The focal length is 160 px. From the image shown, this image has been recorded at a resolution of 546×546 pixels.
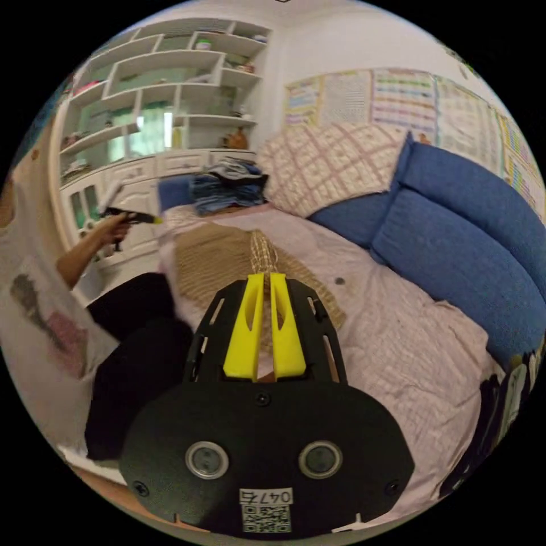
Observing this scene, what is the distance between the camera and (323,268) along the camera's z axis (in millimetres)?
470

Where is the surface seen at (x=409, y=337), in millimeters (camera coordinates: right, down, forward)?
(320, 142, 286)

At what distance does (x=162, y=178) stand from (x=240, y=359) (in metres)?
1.542

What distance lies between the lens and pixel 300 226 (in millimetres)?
693

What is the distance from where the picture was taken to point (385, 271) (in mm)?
490

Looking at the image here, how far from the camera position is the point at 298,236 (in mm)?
624

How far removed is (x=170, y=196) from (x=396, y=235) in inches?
49.74

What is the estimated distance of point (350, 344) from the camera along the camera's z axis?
27.8 centimetres

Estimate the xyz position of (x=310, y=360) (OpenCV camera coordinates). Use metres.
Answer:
(0.015, 0.035, 0.063)

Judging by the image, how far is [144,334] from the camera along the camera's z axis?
24.1 centimetres

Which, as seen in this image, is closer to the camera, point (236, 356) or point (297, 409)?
point (297, 409)

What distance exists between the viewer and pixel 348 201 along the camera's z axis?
1.839ft

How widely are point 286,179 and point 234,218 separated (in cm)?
35.2

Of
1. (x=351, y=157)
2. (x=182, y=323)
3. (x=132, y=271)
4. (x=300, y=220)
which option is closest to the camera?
(x=182, y=323)

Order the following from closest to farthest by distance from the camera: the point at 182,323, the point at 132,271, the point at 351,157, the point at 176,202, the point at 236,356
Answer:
the point at 236,356
the point at 182,323
the point at 351,157
the point at 176,202
the point at 132,271

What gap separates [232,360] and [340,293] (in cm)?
37.9

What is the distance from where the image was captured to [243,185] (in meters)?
0.805

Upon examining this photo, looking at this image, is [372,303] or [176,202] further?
[176,202]

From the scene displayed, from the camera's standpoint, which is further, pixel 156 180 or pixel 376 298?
pixel 156 180

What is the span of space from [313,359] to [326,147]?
85.9cm

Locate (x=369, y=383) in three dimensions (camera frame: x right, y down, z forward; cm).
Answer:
(16.3, 18.3, 21.4)

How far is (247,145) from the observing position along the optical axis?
4.322 feet

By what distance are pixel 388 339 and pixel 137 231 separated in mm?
1793
